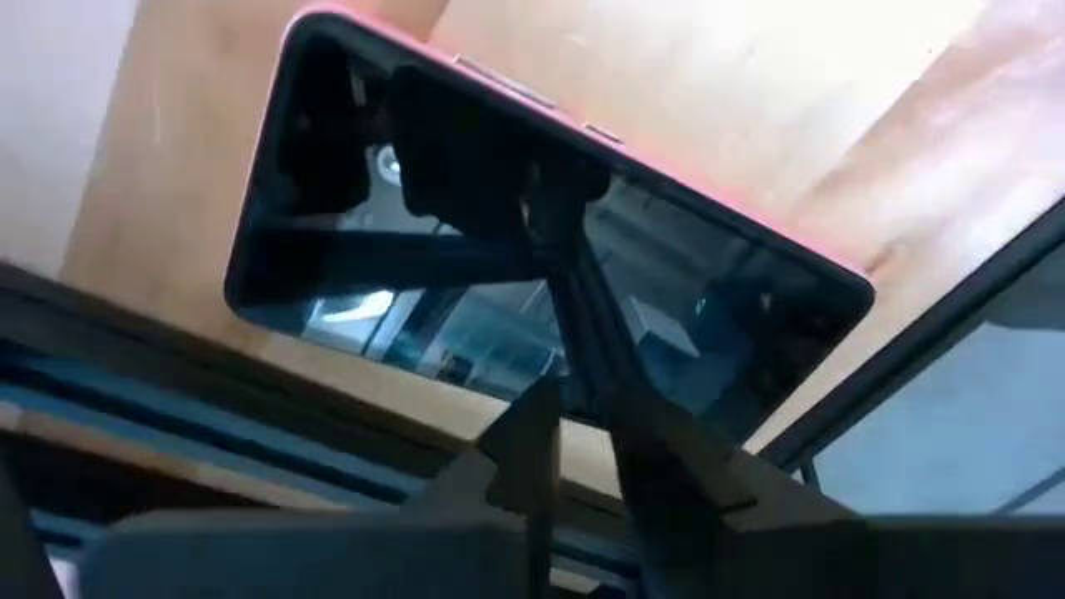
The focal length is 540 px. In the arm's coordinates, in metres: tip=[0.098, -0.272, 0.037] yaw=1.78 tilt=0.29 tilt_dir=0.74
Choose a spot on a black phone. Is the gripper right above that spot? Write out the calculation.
Black phone: at (498, 217)
Going straight down, the gripper lands at: (554, 296)
Gap right in the image ≈ -0.013 m
Gap up in the image ≈ 0.023 m
Image right, in the arm's axes = (cos(yaw), sin(yaw)) = (cos(1.78), sin(1.78)) = (-0.208, 0.978)
Image up, in the arm's axes = (-sin(yaw), cos(yaw)) = (-0.978, -0.208)
Move = gap right × image right + gap up × image up = -0.013 × (-0.208, 0.978) + 0.023 × (-0.978, -0.208) = (-0.020, -0.017) m
New position = tip + move = (0.098, -0.272) + (-0.020, -0.017) = (0.078, -0.289) m
Length of the move = √((-0.020)² + (-0.017)²) = 0.026 m
Lined up (within 0.02 m)? 0.026 ≥ 0.02, so no
